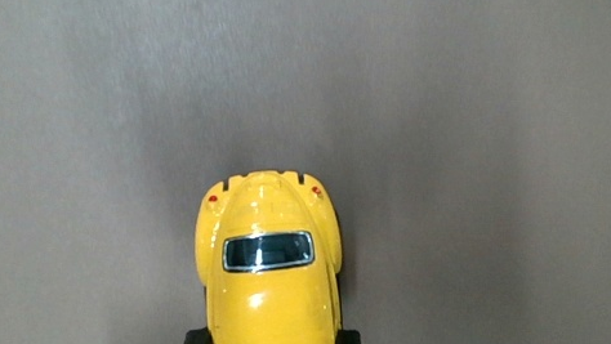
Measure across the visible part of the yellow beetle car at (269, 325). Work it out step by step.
Real size ≈ 4.0 cm
Endpoints: (208, 325), (339, 325)
Size in pixels = 339 − 208 = 131 px
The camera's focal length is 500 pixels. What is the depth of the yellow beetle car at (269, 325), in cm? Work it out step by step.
Distance = focal length × real size ÷ size in pixels = 500 × 4.0 ÷ 131 = 15.3 cm
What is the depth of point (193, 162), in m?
0.17
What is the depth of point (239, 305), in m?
0.14
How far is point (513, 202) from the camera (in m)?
0.18
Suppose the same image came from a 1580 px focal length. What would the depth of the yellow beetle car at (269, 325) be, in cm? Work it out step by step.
Distance = focal length × real size ÷ size in pixels = 1580 × 4.0 ÷ 131 = 48.2 cm
